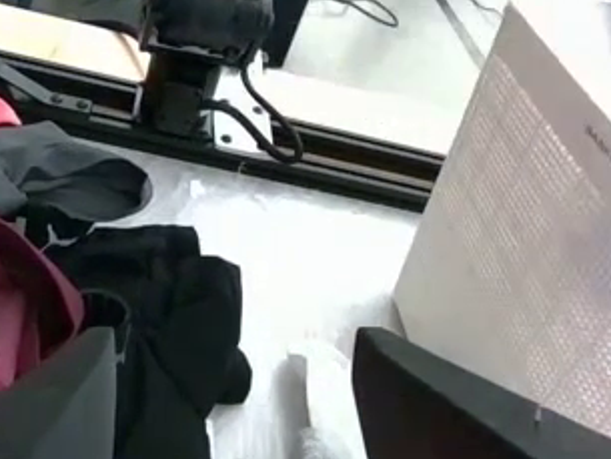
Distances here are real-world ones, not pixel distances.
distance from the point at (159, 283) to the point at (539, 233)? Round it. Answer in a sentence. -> The point at (539, 233) lies at a distance from the point at (159, 283) of about 19 cm.
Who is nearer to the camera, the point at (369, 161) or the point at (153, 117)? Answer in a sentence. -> Measured from the camera, the closer of the point at (369, 161) and the point at (153, 117) is the point at (153, 117).
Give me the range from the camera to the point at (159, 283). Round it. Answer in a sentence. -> The point at (159, 283) is at a depth of 36 cm.
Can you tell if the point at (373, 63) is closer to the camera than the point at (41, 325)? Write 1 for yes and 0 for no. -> 0
